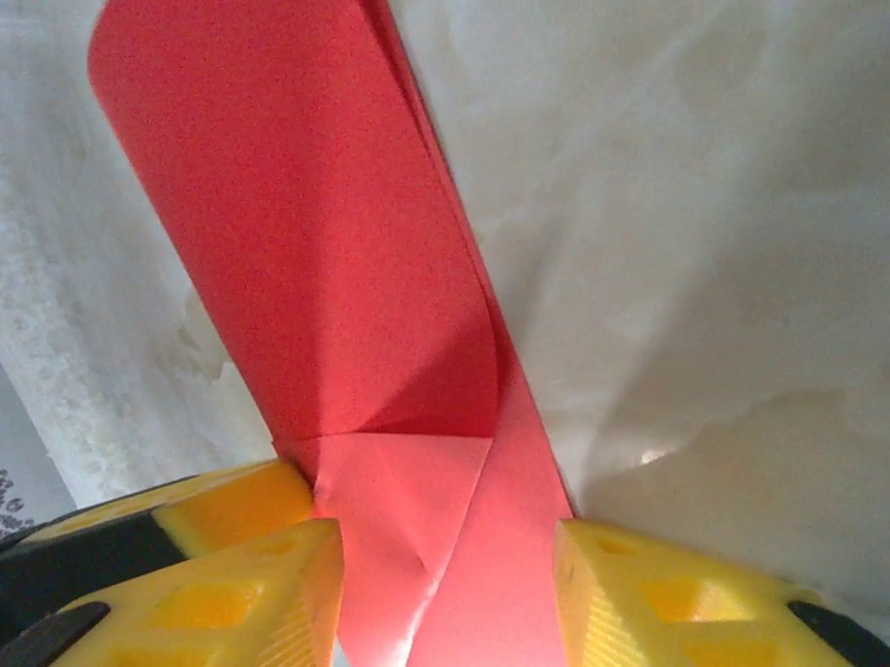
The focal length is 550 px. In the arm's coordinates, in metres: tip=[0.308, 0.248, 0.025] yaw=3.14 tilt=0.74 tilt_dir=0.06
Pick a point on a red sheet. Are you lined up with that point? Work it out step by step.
Red sheet: pixel (306, 250)
Where the gripper would land if lowered vertically: (500, 500)
Offset right in the image ≈ -0.051 m
Offset up in the image ≈ 0.038 m
Image right, in the arm's axes = (cos(yaw), sin(yaw)) = (cos(3.14), sin(3.14)) = (-1.000, 0.002)
Image up, in the arm's axes = (-sin(yaw), cos(yaw)) = (-0.002, -1.000)
Move = offset right × image right + offset up × image up = -0.051 × (-1.000, 0.002) + 0.038 × (-0.002, -1.000) = (0.051, -0.038) m
Goal = tip + move = (0.308, 0.248) + (0.051, -0.038) = (0.359, 0.210) m
Distance to move = √(0.051² + (-0.038)²) = 0.064 m
Lined up (within 0.02 m)? 0.064 ≥ 0.02, so no
